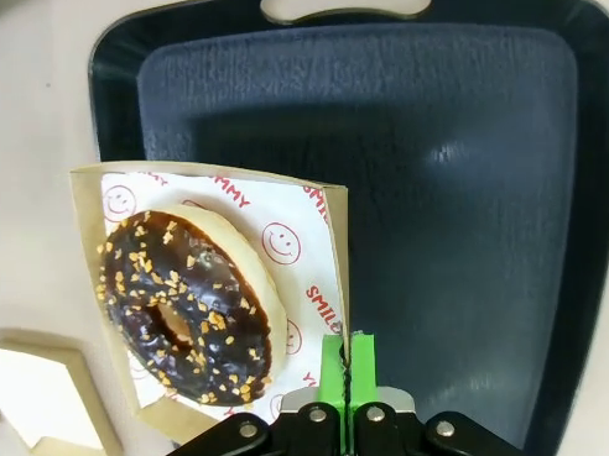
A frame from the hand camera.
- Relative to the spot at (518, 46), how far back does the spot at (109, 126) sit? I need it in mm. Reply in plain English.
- Depth difference is 35 millimeters.
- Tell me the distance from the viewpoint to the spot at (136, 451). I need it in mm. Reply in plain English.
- Its depth is about 369 millimeters.
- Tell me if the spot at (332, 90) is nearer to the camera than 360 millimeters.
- yes
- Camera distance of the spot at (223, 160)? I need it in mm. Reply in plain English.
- Its depth is about 253 millimeters.
